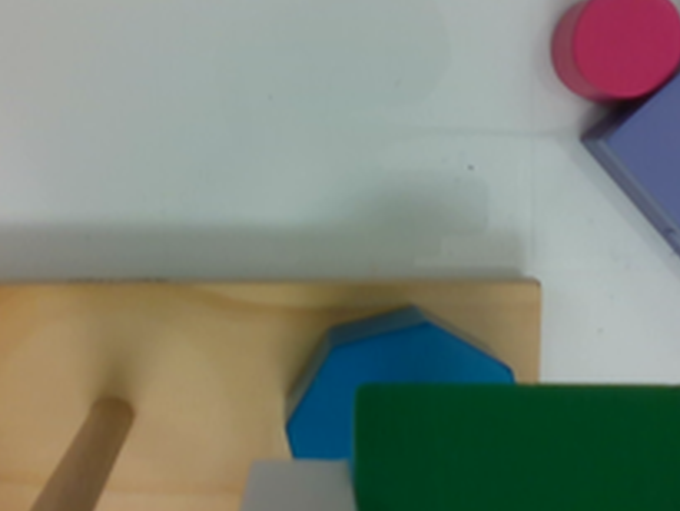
distance camera to point (485, 310): 328 mm
measured depth of point (54, 127): 328 mm
point (263, 389) distance from lens: 325 mm
